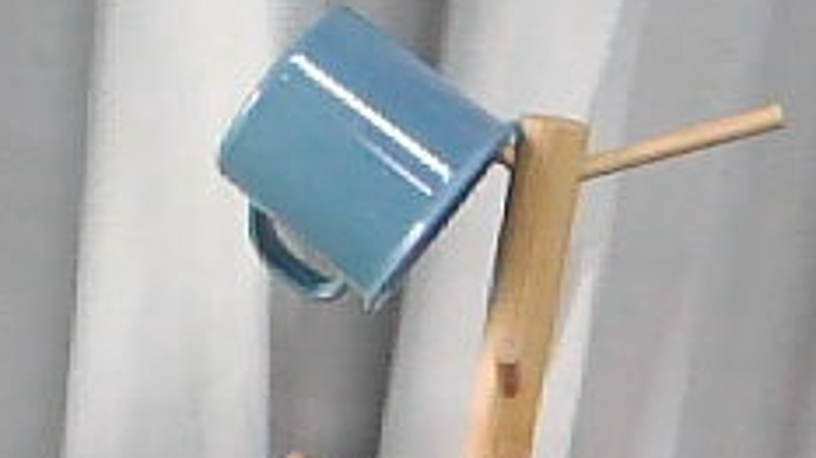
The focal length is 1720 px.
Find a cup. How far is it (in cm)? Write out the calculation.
Location: (355, 148)
Edges: (252, 93), (437, 232)
Apparent size = √((437 - 252)² + (232 - 93)²) = 231 px
True size ≈ 6.9 cm
Depth = focal length × true size / apparent size = 1720 × 6.9 / 231 = 51.4 cm
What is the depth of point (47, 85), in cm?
70.7
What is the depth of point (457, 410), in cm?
71.1
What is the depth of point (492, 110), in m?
0.683
